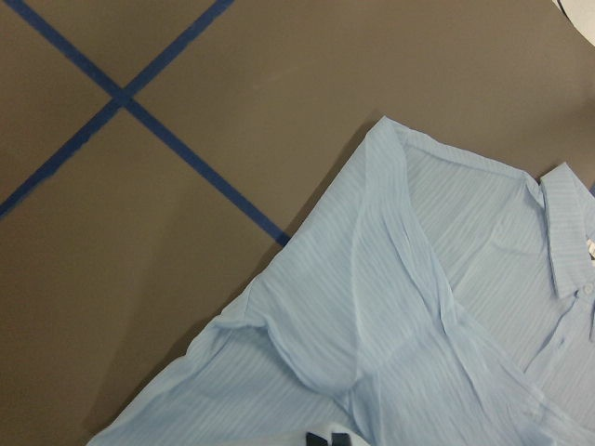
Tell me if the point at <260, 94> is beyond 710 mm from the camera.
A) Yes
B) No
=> B
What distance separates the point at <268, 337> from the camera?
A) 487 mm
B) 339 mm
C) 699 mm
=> B
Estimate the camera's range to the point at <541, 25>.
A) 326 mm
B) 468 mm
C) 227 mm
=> B
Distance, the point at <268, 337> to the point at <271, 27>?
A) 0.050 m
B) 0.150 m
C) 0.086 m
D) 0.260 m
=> D
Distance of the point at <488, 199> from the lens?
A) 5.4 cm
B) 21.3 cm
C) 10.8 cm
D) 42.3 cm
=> D
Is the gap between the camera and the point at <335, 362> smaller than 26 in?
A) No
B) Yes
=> B
